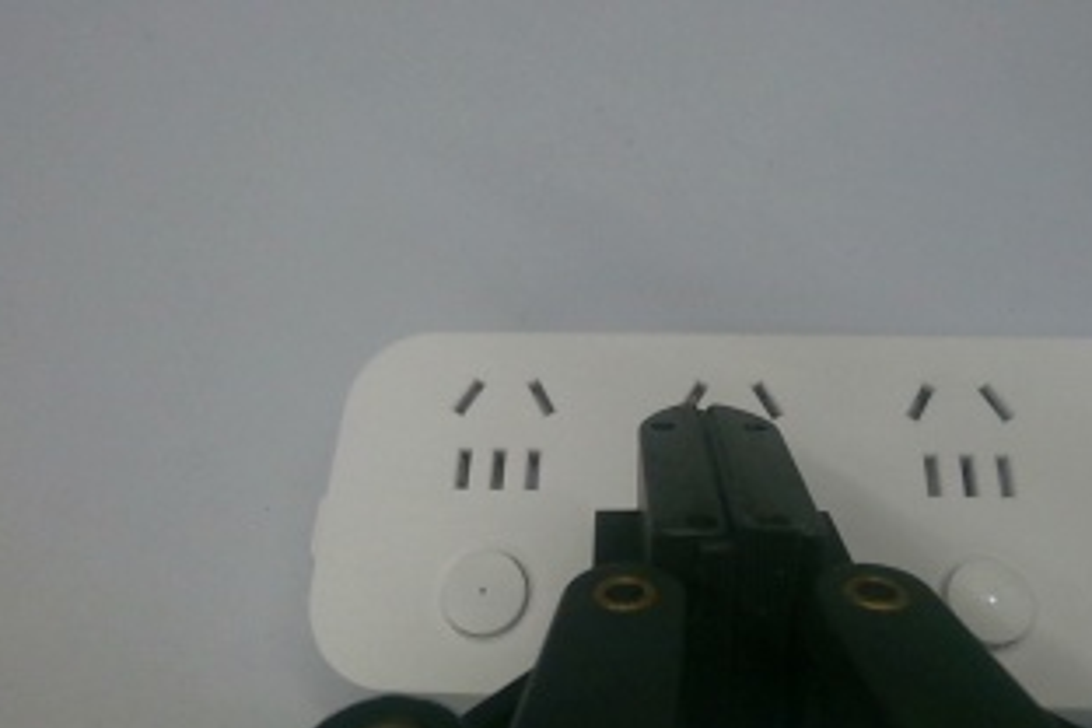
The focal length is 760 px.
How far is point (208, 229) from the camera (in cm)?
20.0
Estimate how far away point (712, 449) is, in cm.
9.3
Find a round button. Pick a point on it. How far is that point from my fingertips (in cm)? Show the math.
Where the fingertips would meet: pixel (678, 463), depth ≈ 11.2 cm
Round button: pixel (481, 600), depth ≈ 12.8 cm
Ahead = object depth − fingertip depth = 12.8 − 11.2 = 1.6 cm
Right of the fingertips ≈ -3.2 cm
Down from the fingertips ≈ 2.4 cm
Total distance = √(ahead² + right² + down²) = √(1.6² + (-3.2)² + 2.4²) = 4.3 cm
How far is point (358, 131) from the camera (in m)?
0.211
